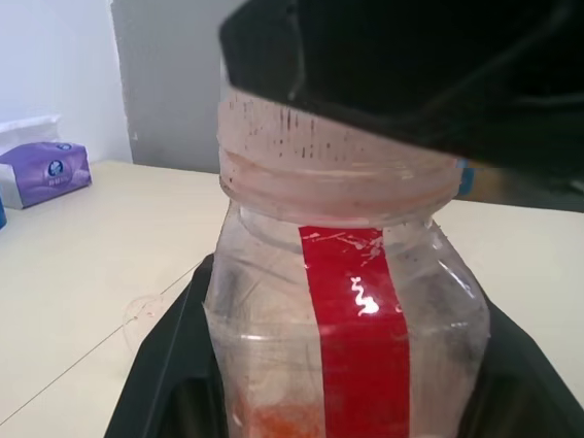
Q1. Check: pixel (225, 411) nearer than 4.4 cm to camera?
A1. No.

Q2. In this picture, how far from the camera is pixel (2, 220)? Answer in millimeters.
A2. Approximately 488 mm.

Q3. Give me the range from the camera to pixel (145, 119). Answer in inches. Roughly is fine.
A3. Approximately 31 in.

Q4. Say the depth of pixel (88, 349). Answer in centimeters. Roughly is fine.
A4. Approximately 28 cm.

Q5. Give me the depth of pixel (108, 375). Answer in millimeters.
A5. Approximately 262 mm.

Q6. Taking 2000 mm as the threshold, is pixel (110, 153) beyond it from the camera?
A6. No.

